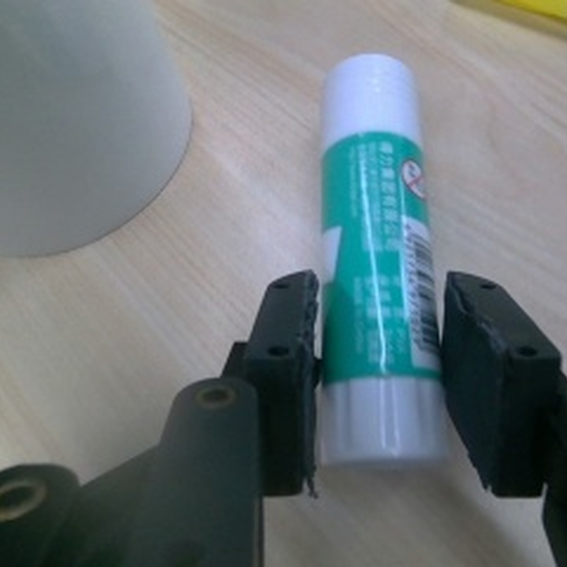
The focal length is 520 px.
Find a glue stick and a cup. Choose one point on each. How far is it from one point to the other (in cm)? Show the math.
Glue stick: pixel (381, 388), depth ≈ 8.6 cm
Cup: pixel (12, 116), depth ≈ 10.3 cm
Offset across the image ≈ 8.9 cm
Depth offset = 10.3 - 8.6 = 1.7 cm
Straight-line distance = sqrt(offset across the image^2 + depth offset^2) = sqrt(8.9^2 + 1.7^2) = 9.1 cm
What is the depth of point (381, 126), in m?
0.115
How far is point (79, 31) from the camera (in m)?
0.103
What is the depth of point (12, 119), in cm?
10.4
